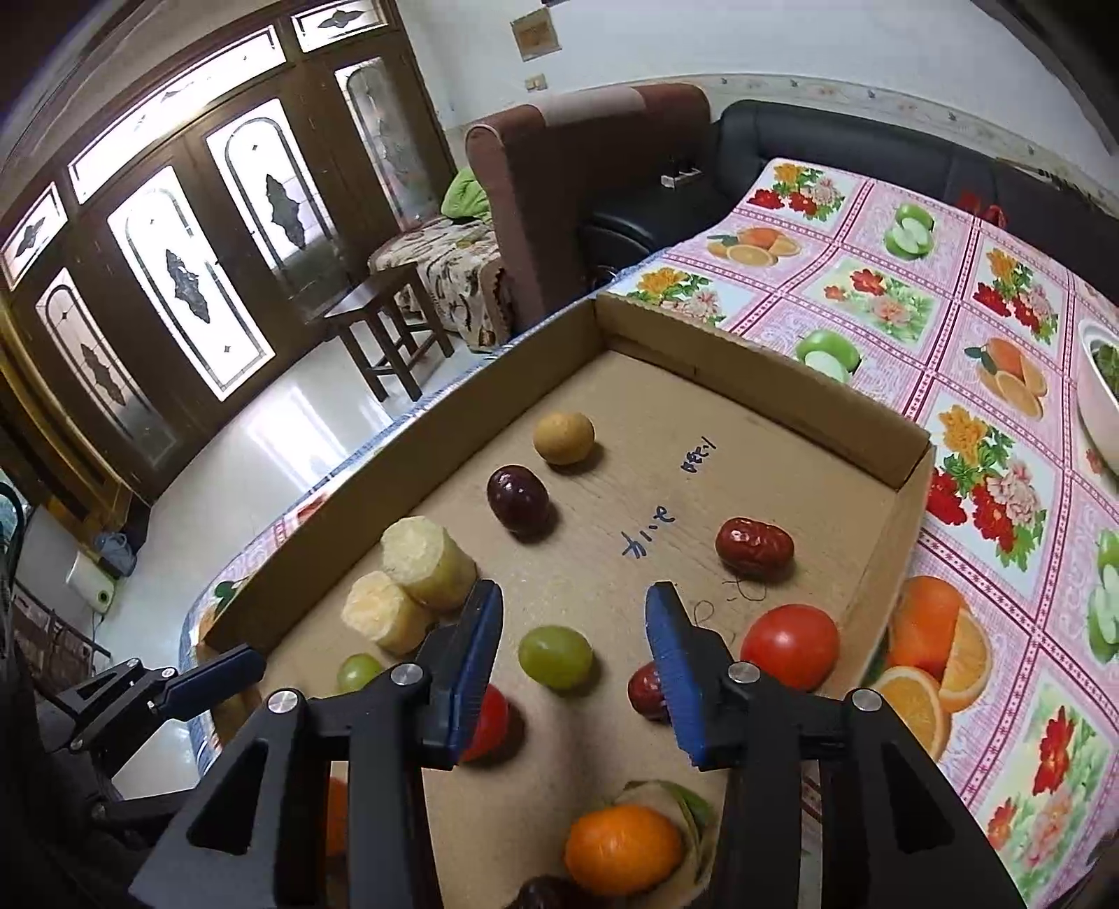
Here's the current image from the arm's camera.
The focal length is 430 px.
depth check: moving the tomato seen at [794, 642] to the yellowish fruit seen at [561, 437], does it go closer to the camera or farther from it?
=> Farther
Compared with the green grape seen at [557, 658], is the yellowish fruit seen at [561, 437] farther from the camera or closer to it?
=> Farther
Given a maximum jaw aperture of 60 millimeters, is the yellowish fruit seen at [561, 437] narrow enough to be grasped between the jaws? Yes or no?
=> Yes
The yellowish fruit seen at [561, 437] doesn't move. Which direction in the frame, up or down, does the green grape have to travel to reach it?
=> Up
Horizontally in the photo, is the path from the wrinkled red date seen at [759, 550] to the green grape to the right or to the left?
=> Left
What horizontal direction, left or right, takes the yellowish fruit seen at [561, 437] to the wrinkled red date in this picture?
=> Right
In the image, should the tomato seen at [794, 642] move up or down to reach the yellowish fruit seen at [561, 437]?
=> Up
